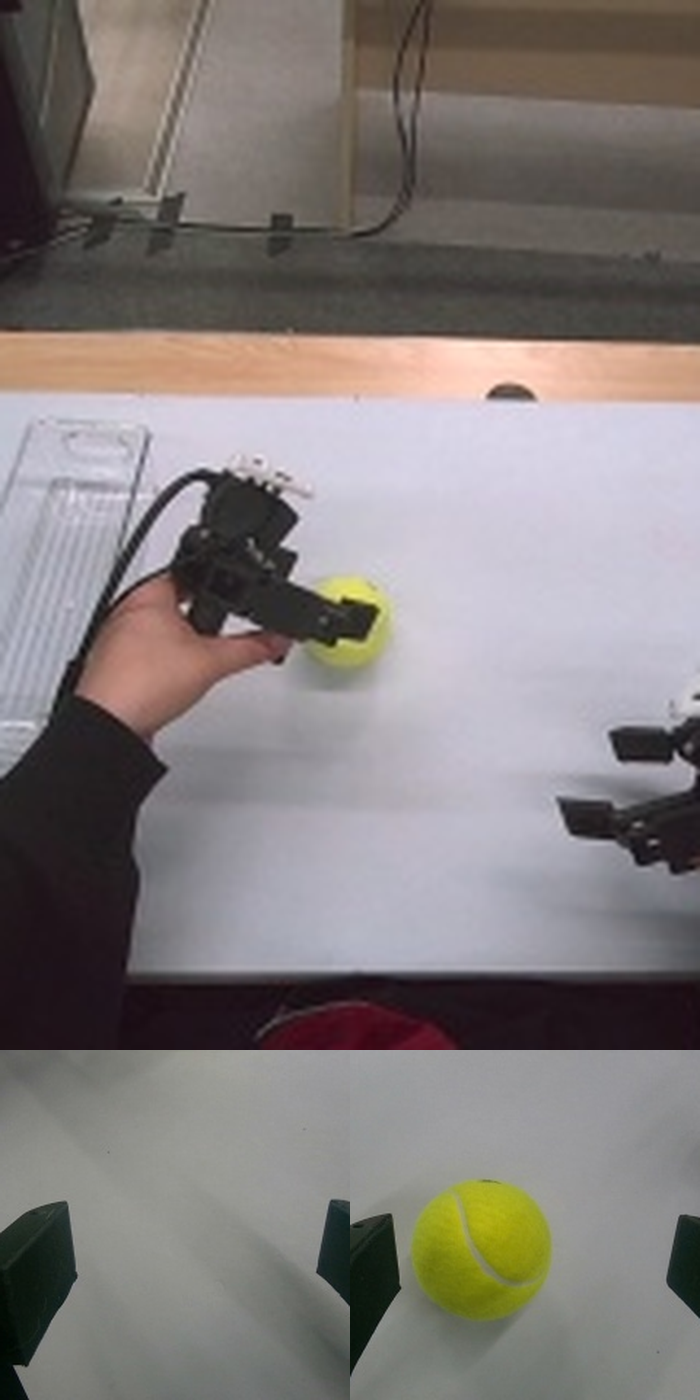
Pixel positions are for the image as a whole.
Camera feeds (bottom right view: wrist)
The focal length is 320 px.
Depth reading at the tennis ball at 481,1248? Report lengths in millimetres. ~123 mm
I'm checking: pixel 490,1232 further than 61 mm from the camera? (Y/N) Y
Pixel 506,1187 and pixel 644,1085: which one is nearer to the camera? pixel 506,1187
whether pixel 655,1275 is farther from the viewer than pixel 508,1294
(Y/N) Y
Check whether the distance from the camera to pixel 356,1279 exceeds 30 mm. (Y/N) Y
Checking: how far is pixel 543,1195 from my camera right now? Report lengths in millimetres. ~217 mm
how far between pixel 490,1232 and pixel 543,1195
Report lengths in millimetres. ~99 mm
